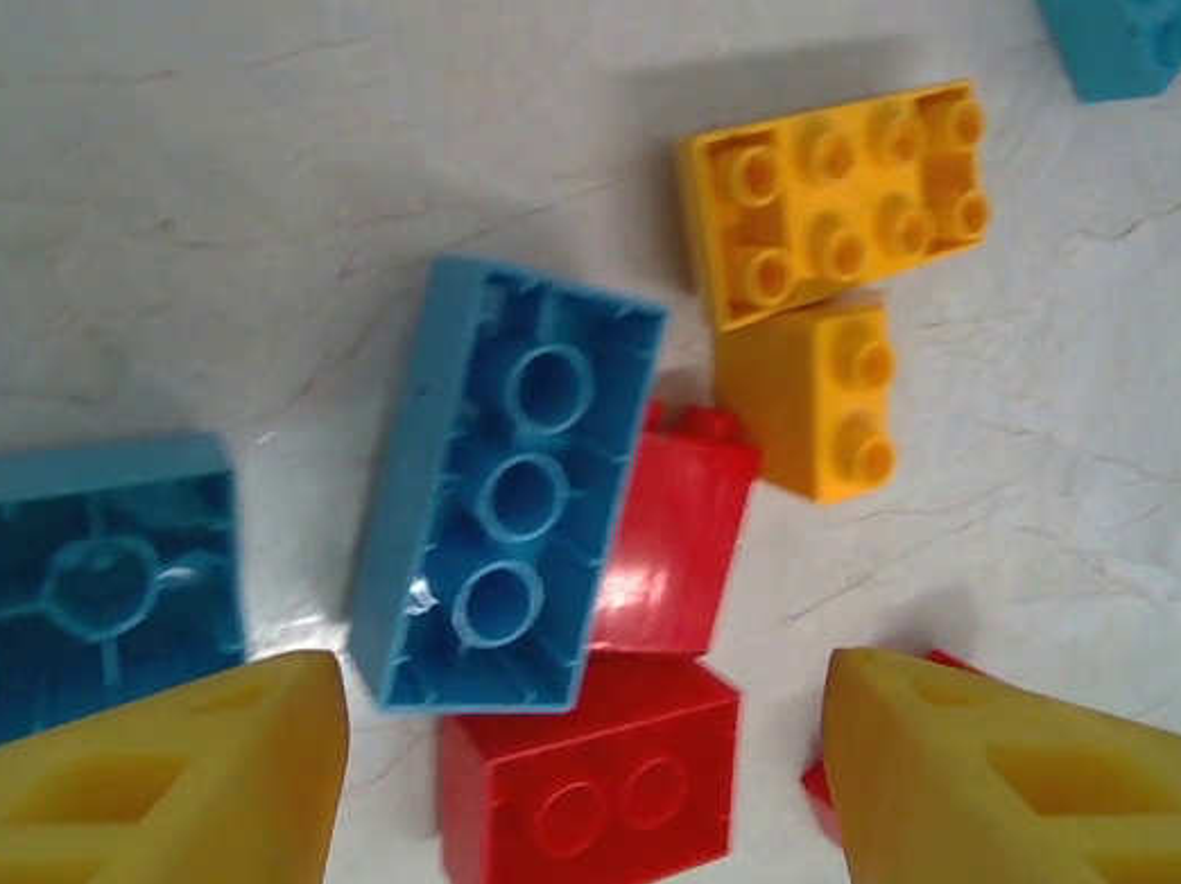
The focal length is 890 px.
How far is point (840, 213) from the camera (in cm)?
15.2
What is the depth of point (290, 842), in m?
0.077
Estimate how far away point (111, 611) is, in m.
0.111
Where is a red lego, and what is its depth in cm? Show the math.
Location: (580, 806)
Opposite edges: (437, 778), (731, 778)
Apparent span = 731 − 437 = 294 px
Real span ≈ 5.1 cm
Depth = focal length × real span ÷ apparent span = 890 × 5.1 ÷ 294 = 15.4 cm
